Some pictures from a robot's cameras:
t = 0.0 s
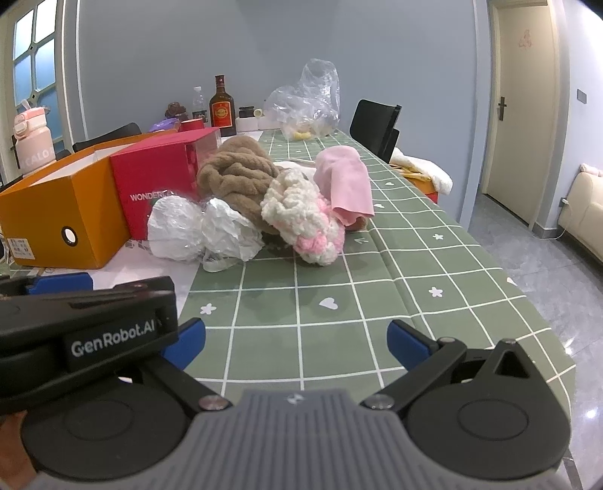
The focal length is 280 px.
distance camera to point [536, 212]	173.0 centimeters
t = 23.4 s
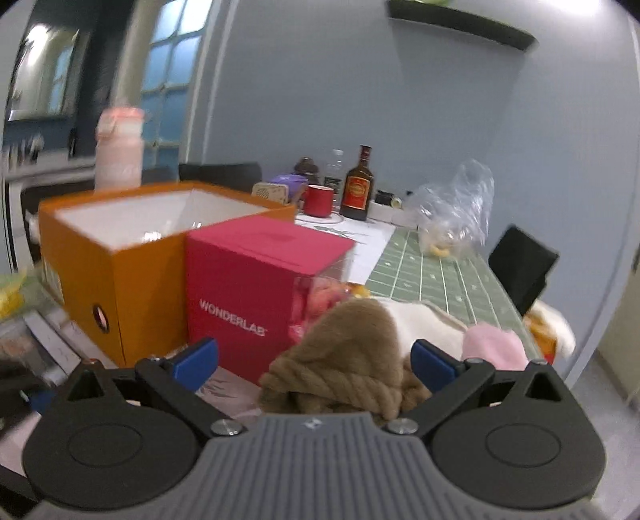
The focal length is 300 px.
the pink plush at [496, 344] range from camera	21.7 centimeters
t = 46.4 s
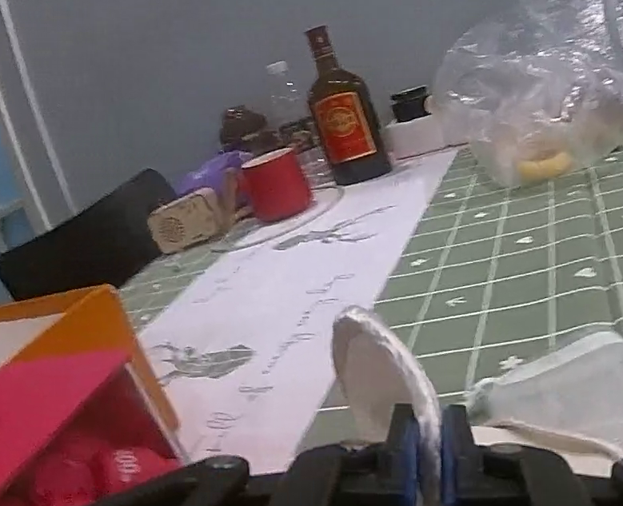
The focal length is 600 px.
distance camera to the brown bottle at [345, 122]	88.6 centimeters
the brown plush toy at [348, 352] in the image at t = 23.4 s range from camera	17.0 centimeters
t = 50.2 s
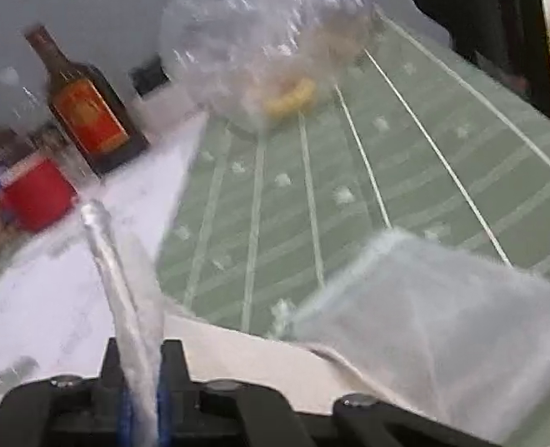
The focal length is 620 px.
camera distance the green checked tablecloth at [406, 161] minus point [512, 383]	19.9 centimeters
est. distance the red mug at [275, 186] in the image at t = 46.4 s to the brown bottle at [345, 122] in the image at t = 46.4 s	14.8 centimeters
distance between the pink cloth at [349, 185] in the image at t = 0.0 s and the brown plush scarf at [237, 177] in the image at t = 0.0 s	10.7 centimeters
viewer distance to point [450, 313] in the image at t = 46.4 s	41.7 centimeters
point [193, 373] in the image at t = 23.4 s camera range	11.2 centimeters
